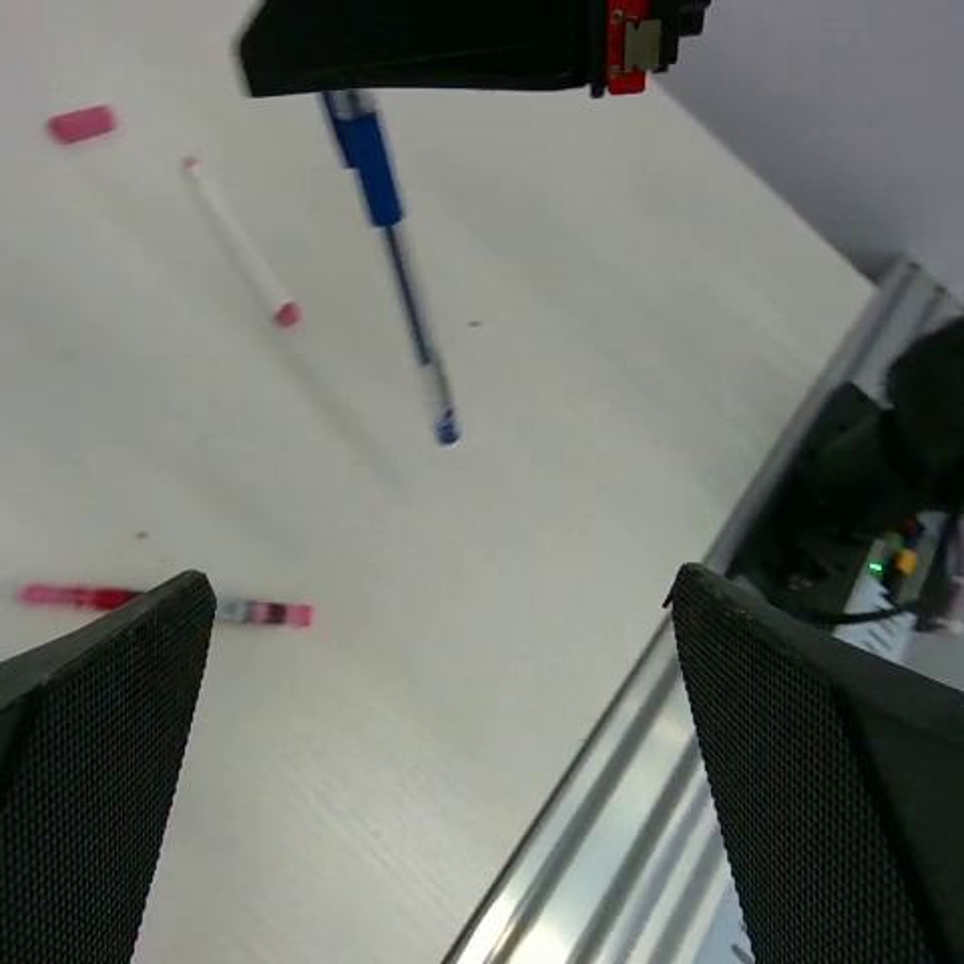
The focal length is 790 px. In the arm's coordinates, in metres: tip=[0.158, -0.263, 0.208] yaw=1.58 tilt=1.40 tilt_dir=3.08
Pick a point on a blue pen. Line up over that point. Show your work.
Blue pen: pixel (350, 109)
Going straight down, the gripper lands at: (261, 761)
Gap right in the image ≈ -0.025 m (as if seen from straight overhead; perspective puts the point's pixel right of the landing spot)
Gap up in the image ≈ 0.119 m
Image right, in the arm's axes = (cos(yaw), sin(yaw)) = (cos(1.58), sin(1.58)) = (-0.009, 1.000)
Image up, in the arm's axes = (-sin(yaw), cos(yaw)) = (-1.000, -0.009)
Move = gap right · image right + gap up · image up = -0.025 · (-0.009, 1.000) + 0.119 · (-1.000, -0.009) = (-0.119, -0.026) m
Goal = tip + move = (0.158, -0.263) + (-0.119, -0.026) = (0.039, -0.289) m
Distance to move = √((-0.119)² + (-0.026)²) = 0.122 m
Lined up before moving (within 0.02 m)? 0.122 ≥ 0.02, so no
